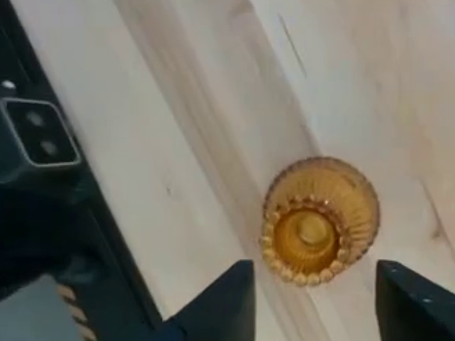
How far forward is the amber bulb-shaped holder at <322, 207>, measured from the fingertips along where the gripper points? 0.081 m
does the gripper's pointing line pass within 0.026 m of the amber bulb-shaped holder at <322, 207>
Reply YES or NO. YES
